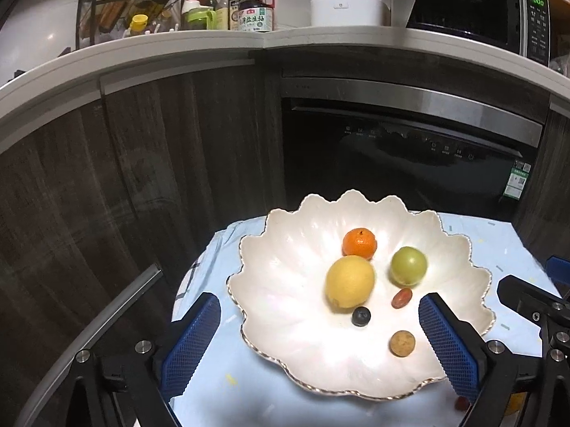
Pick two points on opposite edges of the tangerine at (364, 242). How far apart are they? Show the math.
True size ≈ 4.6 cm
Opposite edges: (343, 239), (377, 245)
Size in the image = √((377 − 343)² + (245 − 239)²) = 35 px
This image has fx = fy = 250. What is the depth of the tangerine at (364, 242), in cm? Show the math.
Distance from the camera = focal length × true size / size in the image = 250 × 4.6 / 35 = 32.9 cm
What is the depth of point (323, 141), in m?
0.559
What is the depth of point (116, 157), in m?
0.271
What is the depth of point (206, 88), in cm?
38.5
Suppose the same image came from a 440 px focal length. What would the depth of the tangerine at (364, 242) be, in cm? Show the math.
Distance from the camera = focal length × true size / size in the image = 440 × 4.6 / 35 = 57.8 cm
